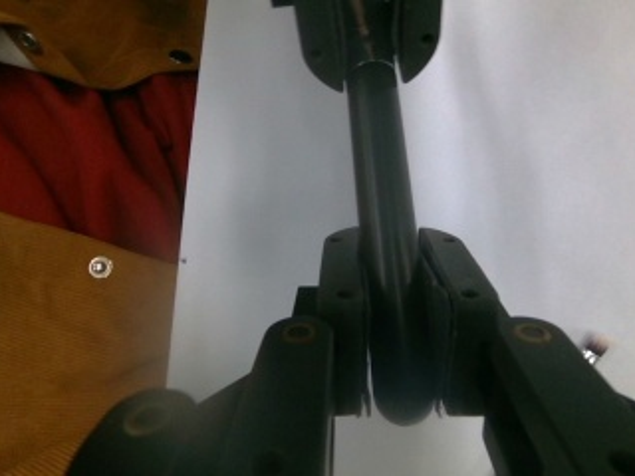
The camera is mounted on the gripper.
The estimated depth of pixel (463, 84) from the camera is 0.16m.
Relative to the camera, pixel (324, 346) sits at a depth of 0.06m.
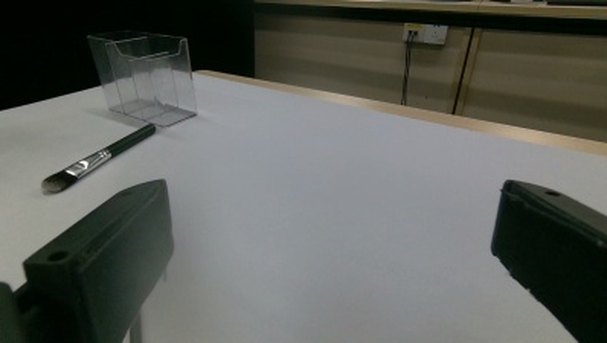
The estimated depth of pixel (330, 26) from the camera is 1.53m.
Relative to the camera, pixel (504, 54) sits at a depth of 1.27m.
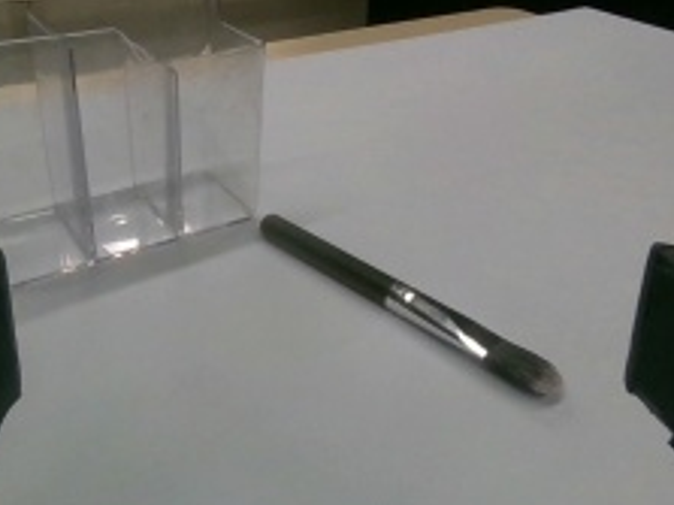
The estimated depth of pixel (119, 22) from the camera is 0.28m.
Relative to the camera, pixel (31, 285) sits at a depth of 0.26m.
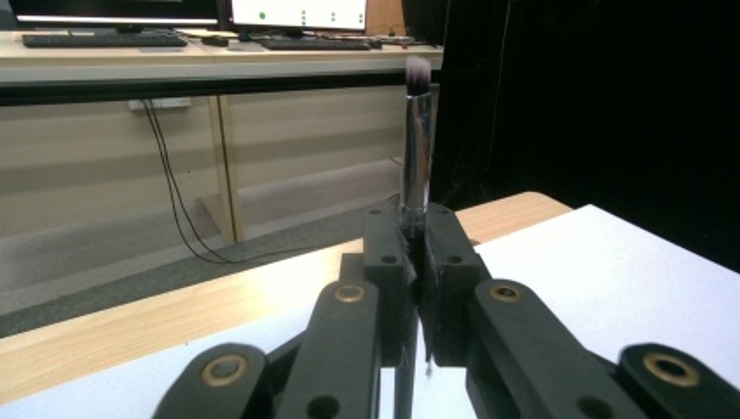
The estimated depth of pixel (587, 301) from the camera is 0.41m.
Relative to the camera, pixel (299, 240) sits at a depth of 1.64m.
